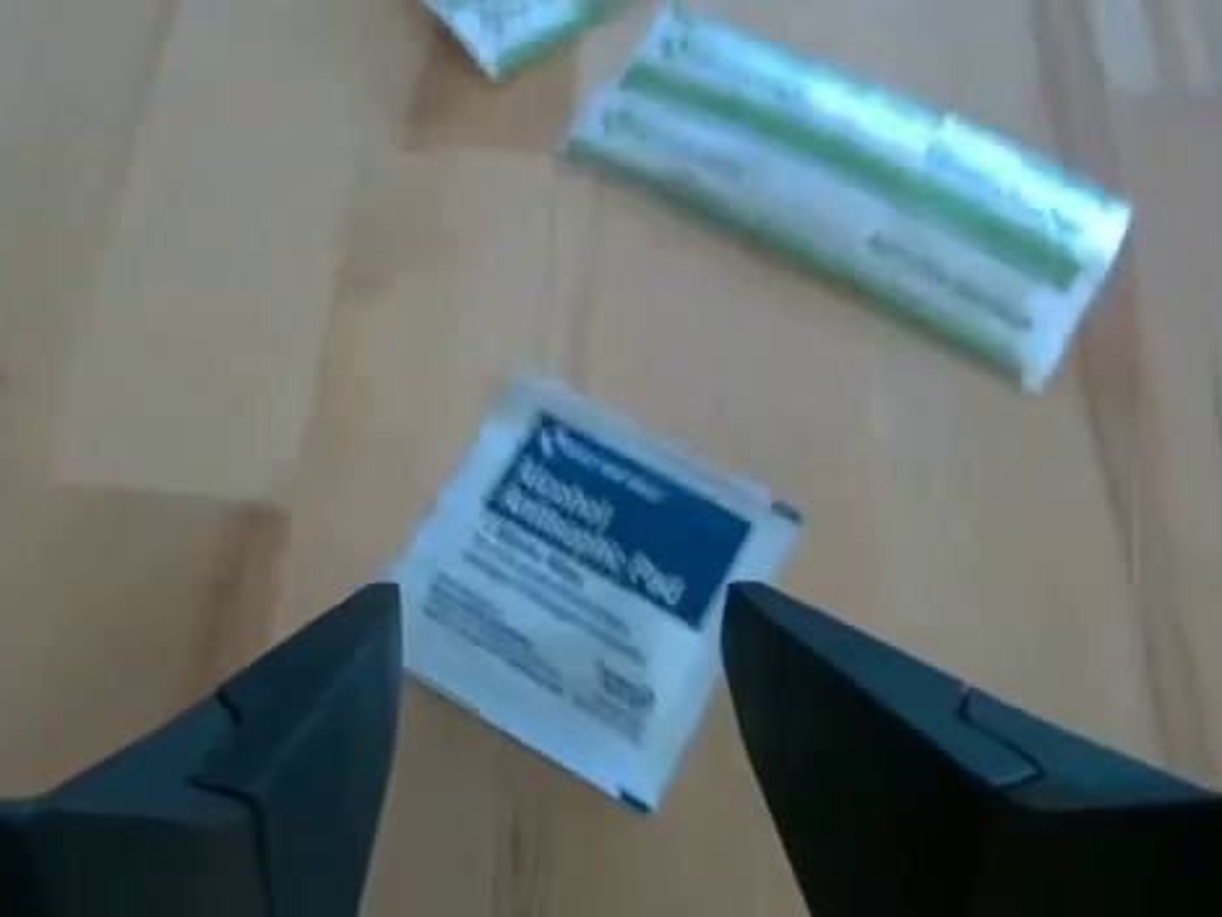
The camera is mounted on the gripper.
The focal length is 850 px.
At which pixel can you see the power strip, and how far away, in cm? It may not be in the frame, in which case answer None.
None

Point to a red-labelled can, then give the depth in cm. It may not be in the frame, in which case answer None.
None

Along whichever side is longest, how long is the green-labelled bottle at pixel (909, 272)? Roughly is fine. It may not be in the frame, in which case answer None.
None

What depth would a depth sensor at the camera report for the white-and-blue square packet at pixel (582, 587)? Roughly is fine. It may not be in the frame, in which case answer None.
It's roughly 12cm from the lens.

Locate a green strip and estimate the distance from the camera (cm). It may not be in the frame, in which case answer None.
(863, 173), 14cm

